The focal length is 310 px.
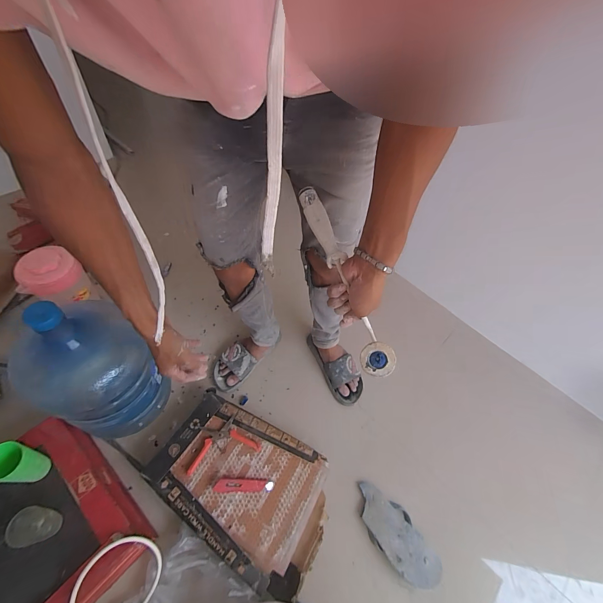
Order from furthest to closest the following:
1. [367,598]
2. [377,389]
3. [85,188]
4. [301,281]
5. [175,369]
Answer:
[301,281], [377,389], [367,598], [175,369], [85,188]

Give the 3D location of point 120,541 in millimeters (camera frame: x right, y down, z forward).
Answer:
(-388, 516, 665)

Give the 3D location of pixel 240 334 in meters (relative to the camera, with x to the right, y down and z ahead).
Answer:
(-0.218, 0.120, 1.116)

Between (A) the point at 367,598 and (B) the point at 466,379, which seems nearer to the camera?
(A) the point at 367,598

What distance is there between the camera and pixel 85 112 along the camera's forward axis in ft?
0.445

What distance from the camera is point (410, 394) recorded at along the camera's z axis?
1095 millimetres

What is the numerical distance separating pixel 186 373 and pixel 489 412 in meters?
1.033

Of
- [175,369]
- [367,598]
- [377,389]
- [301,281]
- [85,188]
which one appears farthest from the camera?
[301,281]

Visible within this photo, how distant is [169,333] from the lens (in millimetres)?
509

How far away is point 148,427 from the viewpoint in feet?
2.944

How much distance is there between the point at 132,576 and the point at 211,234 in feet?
2.666

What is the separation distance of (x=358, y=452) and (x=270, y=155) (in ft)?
3.211

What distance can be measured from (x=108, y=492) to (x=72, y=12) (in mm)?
866

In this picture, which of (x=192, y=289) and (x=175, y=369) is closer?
(x=175, y=369)

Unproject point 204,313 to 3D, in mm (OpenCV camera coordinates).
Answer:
(-357, 45, 1135)

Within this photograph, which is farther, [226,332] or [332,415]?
[226,332]

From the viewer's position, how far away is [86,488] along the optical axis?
718 mm

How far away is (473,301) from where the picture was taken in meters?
1.075

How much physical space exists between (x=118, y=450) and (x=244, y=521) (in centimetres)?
40.4

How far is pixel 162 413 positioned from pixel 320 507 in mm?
522

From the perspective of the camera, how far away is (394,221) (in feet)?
1.339

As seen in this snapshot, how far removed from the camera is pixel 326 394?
1044 millimetres

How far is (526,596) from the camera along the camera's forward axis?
0.818m
